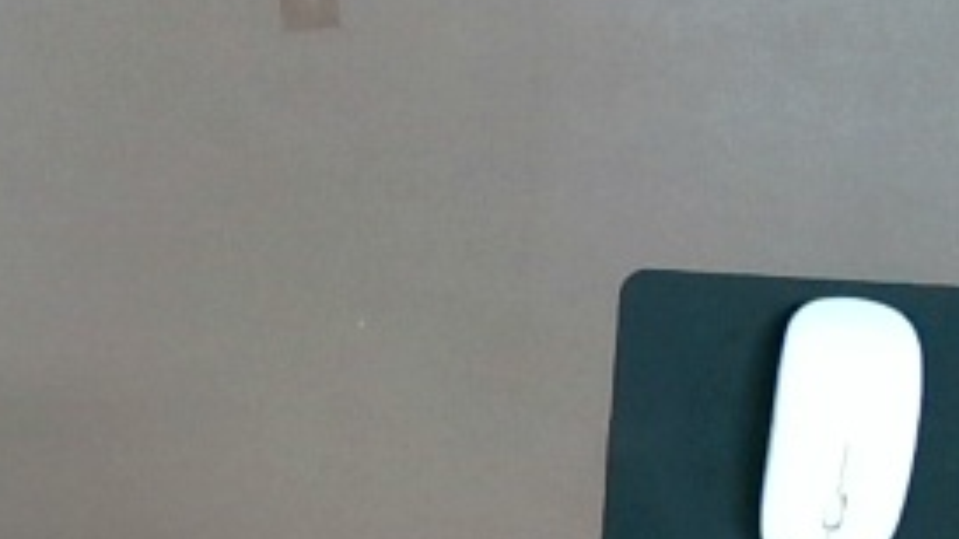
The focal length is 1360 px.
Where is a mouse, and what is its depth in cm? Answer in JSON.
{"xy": [852, 369], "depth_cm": 54.9}
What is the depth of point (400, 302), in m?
0.563
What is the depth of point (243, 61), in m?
0.553
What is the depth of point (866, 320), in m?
0.549
